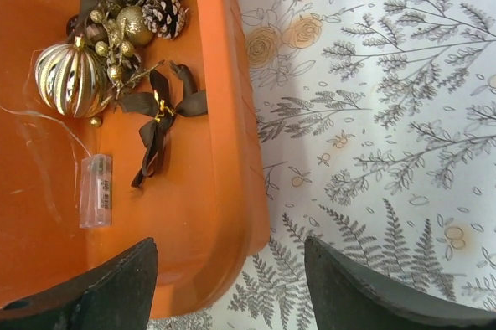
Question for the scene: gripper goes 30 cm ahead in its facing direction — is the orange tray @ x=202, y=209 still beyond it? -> no
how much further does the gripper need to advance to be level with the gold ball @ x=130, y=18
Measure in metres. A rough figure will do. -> 0.27 m or so.
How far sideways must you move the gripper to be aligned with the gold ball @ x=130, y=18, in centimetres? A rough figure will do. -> Maybe 10 cm left.
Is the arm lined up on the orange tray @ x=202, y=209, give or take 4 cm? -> no
